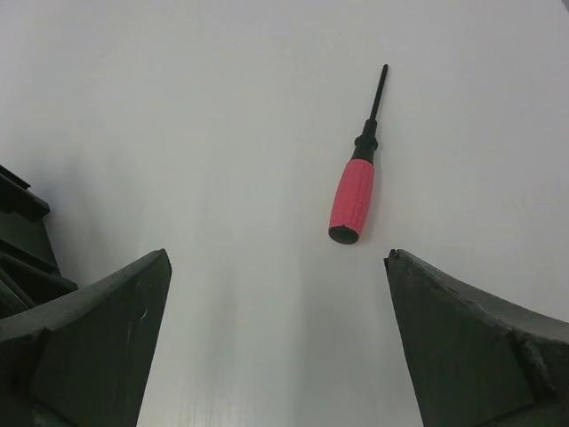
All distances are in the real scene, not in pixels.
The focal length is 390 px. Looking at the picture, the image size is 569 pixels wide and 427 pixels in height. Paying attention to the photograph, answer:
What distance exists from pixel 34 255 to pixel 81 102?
19.4 centimetres

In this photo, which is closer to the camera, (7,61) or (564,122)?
(564,122)

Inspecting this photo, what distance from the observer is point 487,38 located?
0.989 feet

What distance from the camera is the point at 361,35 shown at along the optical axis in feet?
1.103

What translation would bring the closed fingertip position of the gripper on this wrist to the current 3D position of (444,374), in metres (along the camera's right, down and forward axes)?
(0.044, 0.024, -0.051)

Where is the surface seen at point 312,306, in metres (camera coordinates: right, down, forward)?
(0.017, 0.055, 0.229)

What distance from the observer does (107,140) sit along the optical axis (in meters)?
0.343

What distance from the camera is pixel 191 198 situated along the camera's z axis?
0.289 m

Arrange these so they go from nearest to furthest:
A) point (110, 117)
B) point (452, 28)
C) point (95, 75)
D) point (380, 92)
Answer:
point (380, 92) → point (452, 28) → point (110, 117) → point (95, 75)

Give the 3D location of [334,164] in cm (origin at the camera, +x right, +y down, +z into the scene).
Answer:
(3.6, -3.5, 27.6)

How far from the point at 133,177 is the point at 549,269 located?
0.295 m

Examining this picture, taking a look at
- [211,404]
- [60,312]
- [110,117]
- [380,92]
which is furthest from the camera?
[110,117]

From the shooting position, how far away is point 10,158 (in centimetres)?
36.1

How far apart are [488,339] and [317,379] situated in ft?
0.489

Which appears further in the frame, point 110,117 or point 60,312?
point 110,117

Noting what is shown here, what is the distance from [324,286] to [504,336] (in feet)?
0.540

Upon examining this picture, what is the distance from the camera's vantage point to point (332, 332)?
0.220m

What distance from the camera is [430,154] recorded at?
10.33 inches

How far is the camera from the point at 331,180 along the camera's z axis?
0.886 ft

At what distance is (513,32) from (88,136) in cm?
36.9

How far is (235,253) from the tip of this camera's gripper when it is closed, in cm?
11.4

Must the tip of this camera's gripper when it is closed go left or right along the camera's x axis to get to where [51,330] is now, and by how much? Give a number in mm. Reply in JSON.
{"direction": "left", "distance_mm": 43}

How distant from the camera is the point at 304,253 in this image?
24.7 cm

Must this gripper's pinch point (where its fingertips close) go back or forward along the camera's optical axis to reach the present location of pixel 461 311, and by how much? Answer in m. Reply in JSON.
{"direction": "back", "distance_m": 0.061}

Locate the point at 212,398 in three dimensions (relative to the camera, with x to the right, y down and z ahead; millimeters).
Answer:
(-41, 105, 216)

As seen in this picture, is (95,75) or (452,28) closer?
(452,28)

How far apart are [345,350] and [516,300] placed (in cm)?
9.6
